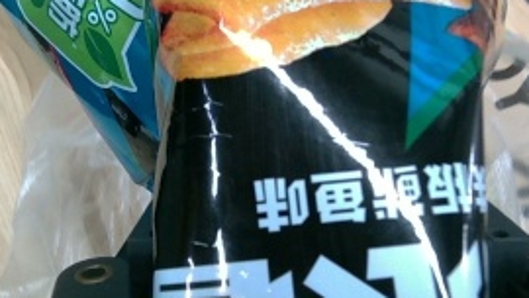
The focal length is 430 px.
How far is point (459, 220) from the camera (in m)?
0.063
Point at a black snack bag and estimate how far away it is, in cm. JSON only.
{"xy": [318, 281], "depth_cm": 6.1}
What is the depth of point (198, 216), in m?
0.064
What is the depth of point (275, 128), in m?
0.064
